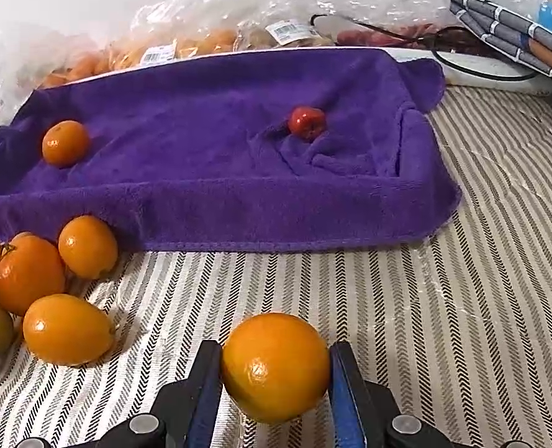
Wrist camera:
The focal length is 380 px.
<question>Range to the spot at pixel (x=130, y=359) in m? Round it. Leave out the unit.</question>
<answer>0.15</answer>
<question>Does the spot at pixel (x=451, y=434) or the spot at pixel (x=15, y=268) sit farther from the camera?</question>
<answer>spot at pixel (x=15, y=268)</answer>
<question>how far away is the spot at pixel (x=408, y=382) from the camera in this shot
I need it in m. Round it. Leave out the unit.</question>
<answer>0.13</answer>
<question>Which of these is closer to the viewer: the spot at pixel (x=289, y=144) or the spot at pixel (x=394, y=199)?</question>
<answer>spot at pixel (x=394, y=199)</answer>
